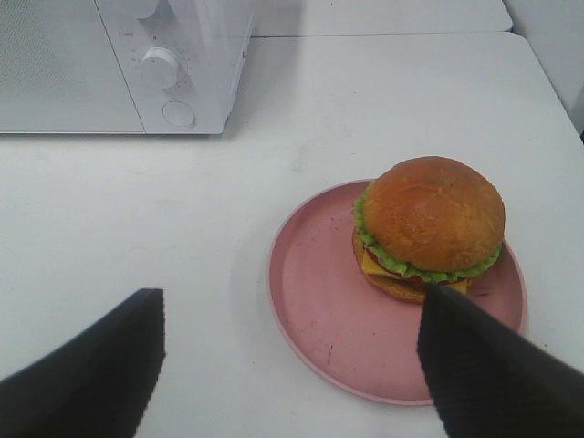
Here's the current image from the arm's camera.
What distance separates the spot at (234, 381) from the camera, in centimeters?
The depth is 35.0 centimetres.
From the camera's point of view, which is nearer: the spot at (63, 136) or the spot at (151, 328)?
The spot at (151, 328) is nearer.
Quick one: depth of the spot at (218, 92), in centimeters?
About 49.8 centimetres.
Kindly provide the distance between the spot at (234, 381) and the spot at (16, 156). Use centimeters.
The distance is about 39.4 centimetres.
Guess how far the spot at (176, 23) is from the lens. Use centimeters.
The camera is 43.0 centimetres from the spot at (176, 23).
